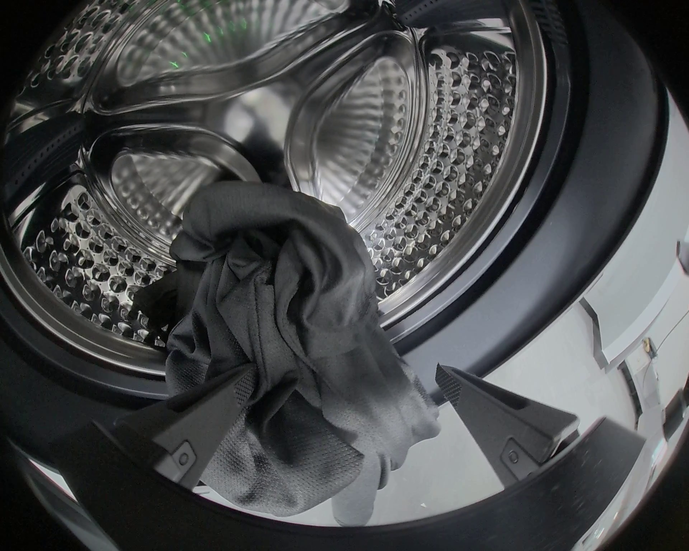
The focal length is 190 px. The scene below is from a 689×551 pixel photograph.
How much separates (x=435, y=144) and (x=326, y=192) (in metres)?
0.197

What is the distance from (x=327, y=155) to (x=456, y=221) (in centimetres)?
20.9

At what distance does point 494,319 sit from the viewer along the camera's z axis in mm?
104

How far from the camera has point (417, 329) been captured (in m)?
0.142

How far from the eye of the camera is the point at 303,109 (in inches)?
6.75

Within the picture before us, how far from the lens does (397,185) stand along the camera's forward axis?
323 millimetres

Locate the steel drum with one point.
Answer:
(345, 136)

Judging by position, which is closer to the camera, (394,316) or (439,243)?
(394,316)

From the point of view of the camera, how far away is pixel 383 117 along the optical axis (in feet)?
0.795

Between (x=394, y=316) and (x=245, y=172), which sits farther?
(x=245, y=172)

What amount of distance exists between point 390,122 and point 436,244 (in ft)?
0.719

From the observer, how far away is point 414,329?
14.2 centimetres

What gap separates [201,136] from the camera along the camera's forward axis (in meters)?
0.147

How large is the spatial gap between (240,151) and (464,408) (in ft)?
0.975

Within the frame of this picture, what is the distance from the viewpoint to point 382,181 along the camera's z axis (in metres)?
0.326

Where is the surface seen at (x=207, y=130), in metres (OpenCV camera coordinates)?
(-0.152, -0.162, 0.144)

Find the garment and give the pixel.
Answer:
[287, 337]

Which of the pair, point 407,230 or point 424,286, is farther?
point 407,230

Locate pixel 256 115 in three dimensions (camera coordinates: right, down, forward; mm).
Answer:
(-97, -177, 155)
